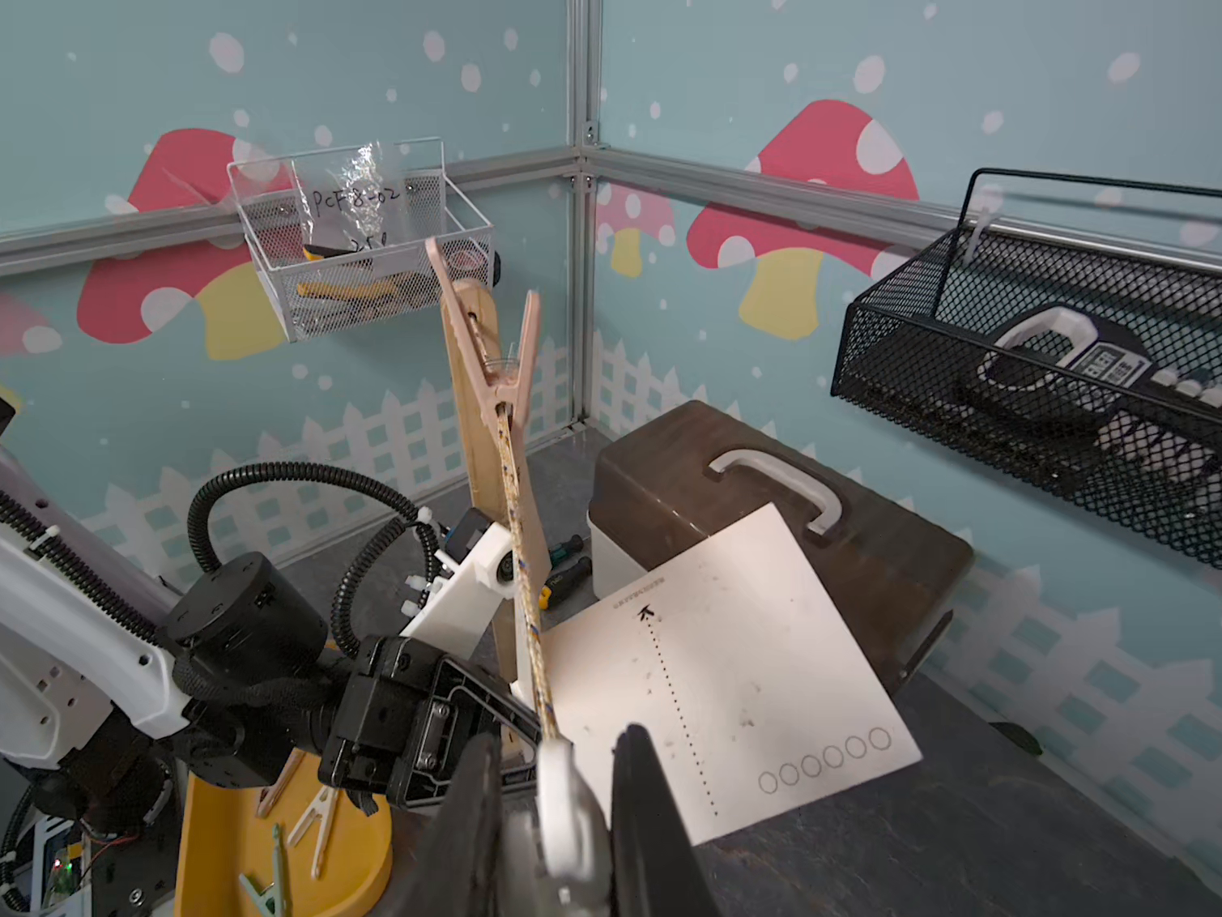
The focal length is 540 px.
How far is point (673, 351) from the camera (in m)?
0.833
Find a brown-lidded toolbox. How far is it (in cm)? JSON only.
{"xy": [689, 471], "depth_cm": 55.5}
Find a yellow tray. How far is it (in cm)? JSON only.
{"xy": [225, 845], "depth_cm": 49.2}
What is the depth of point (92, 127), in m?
0.516
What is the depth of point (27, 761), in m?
0.403
